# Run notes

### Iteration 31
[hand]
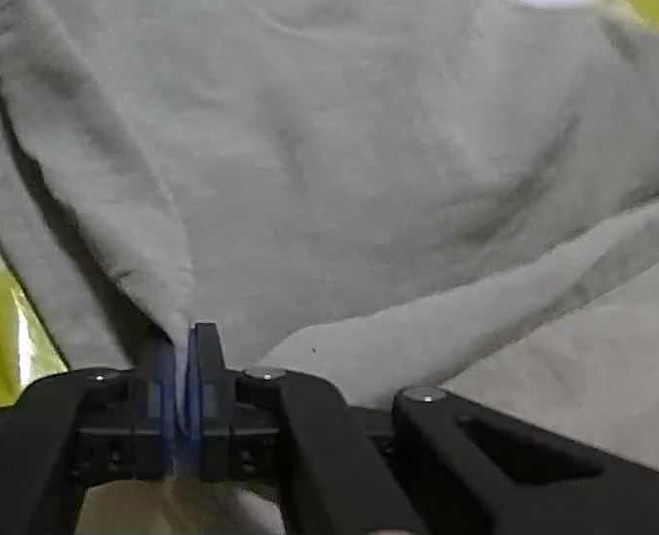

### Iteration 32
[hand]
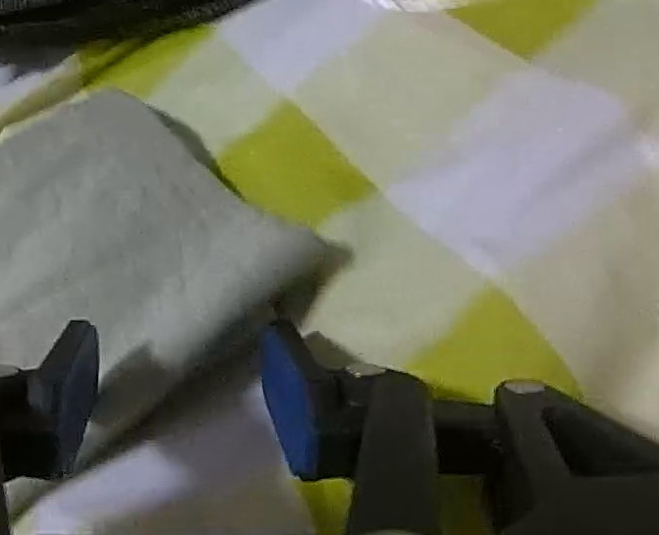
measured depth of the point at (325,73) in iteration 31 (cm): 20.4
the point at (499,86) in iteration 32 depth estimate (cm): 18.9
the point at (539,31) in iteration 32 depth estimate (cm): 19.1
